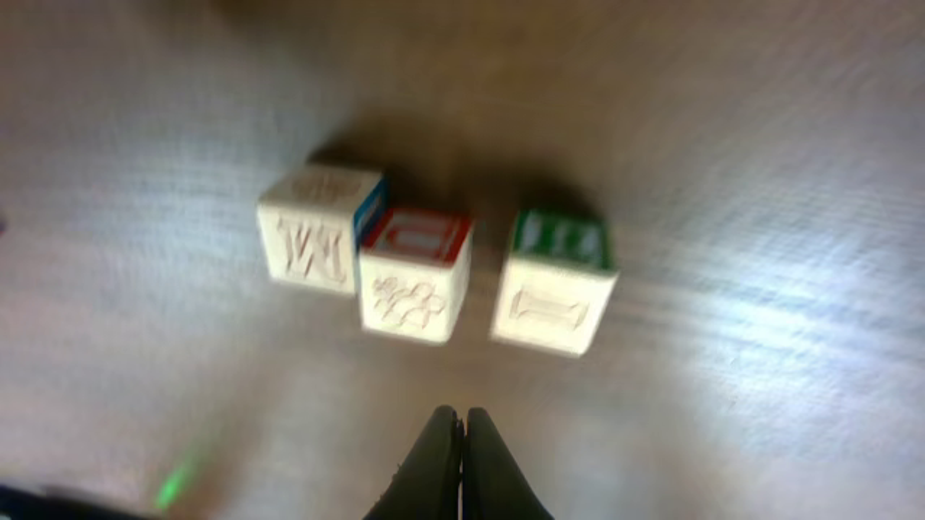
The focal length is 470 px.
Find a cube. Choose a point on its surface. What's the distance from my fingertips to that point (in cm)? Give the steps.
Where the fingertips would meet: at (457, 430), depth ~ 9.5 cm
Cube: at (560, 267), depth ~ 12.7 cm
Forward = object depth - fingertip depth = 12.7 - 9.5 = 3.2 cm
Right of the fingertips ~ 2.8 cm
Down from the fingertips ~ -3.2 cm
Distance = sqrt(forward**2 + right**2 + down**2) = sqrt(3.2**2 + 2.8**2 + (-3.2)**2) = 5.3 cm
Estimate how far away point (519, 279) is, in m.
0.131
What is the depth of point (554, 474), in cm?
23.2
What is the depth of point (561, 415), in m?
0.206
